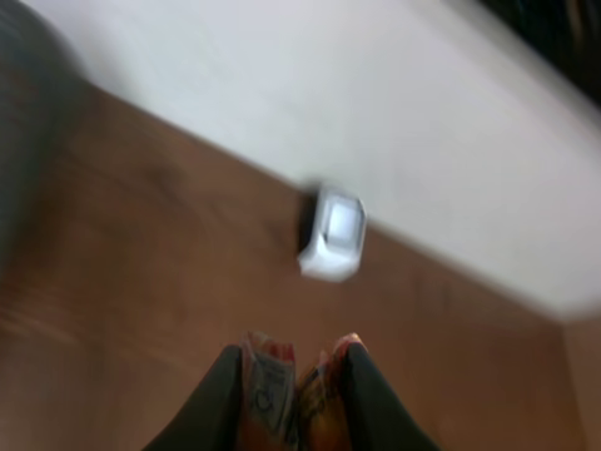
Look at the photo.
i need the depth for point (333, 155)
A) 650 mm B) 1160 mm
A
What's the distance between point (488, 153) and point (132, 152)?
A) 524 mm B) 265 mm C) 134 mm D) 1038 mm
A
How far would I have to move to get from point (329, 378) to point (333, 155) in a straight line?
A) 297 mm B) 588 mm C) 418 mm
B
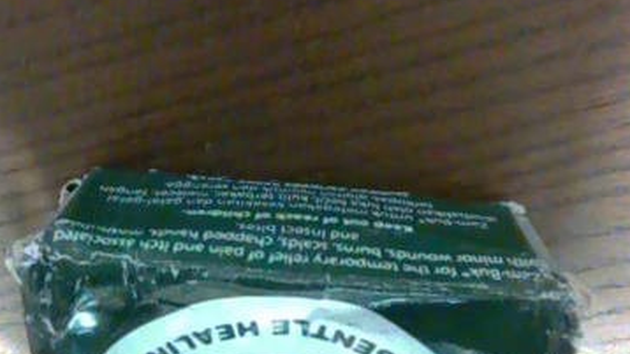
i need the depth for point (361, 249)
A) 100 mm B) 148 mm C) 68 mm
C
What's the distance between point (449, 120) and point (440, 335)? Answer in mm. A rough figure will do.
31 mm
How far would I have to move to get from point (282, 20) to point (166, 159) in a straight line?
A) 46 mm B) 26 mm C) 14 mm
B
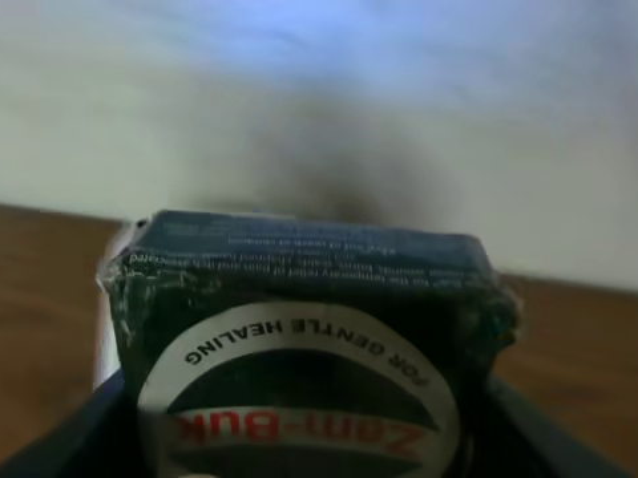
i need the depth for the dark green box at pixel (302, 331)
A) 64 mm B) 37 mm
A
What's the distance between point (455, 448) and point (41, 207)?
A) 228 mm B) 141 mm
A
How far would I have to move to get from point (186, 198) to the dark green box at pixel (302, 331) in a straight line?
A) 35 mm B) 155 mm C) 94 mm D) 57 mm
B
